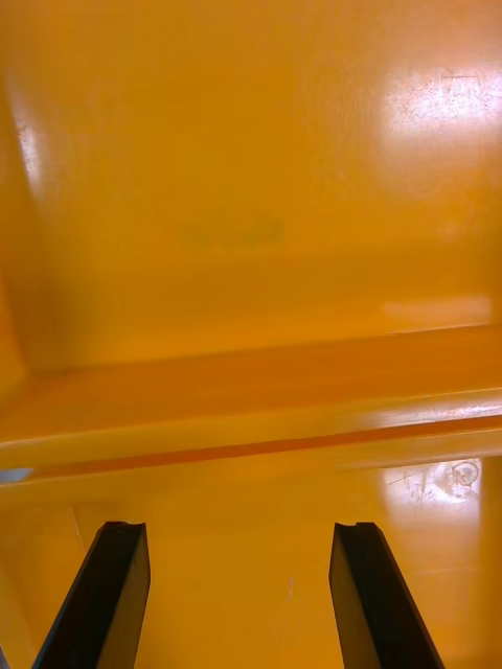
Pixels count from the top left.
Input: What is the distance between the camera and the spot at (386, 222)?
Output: 216 millimeters
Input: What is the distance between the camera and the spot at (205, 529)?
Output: 272 millimeters
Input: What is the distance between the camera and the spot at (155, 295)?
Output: 224 millimeters
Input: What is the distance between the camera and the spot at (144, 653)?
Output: 305 millimeters
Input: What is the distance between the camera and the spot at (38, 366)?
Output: 235 millimeters
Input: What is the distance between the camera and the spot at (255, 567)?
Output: 283 millimeters
